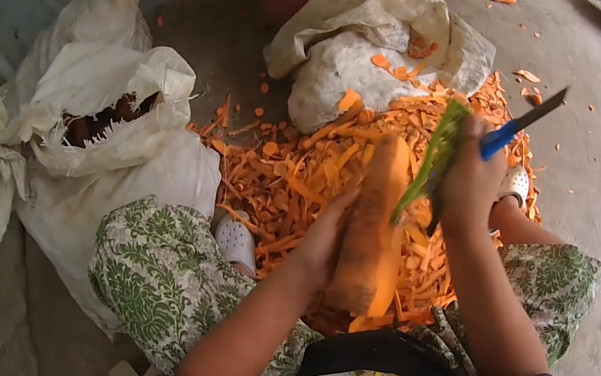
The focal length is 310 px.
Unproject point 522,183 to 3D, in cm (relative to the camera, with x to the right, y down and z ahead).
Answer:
(61.0, -1.3, 69.8)

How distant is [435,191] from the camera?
10.05 inches

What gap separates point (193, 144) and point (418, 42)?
2.316 ft

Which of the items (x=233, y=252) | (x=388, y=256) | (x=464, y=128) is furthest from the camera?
(x=233, y=252)

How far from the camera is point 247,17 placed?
95.6 cm

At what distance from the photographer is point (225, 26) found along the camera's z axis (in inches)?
37.79

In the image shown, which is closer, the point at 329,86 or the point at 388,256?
the point at 388,256

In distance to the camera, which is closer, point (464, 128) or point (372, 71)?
point (464, 128)

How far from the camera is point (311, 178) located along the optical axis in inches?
26.94

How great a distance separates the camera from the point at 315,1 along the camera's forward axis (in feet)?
2.385

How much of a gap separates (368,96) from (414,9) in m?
0.345

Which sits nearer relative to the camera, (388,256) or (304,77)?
(388,256)

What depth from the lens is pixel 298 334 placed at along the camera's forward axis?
395mm

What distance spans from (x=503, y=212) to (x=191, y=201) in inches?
27.50

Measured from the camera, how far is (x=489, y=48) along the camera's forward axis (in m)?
0.667

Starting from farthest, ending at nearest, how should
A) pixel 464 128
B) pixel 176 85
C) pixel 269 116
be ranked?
pixel 269 116
pixel 176 85
pixel 464 128

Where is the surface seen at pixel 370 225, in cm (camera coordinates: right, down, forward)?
(6.7, 3.7, 29.1)

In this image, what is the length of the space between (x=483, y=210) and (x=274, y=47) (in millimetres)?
797

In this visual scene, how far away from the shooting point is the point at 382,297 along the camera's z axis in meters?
0.276

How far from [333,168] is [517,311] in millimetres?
475

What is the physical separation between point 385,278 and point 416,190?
9.4 centimetres

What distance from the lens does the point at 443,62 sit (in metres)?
0.788

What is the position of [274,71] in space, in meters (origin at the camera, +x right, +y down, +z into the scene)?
(-0.084, -0.323, 0.823)
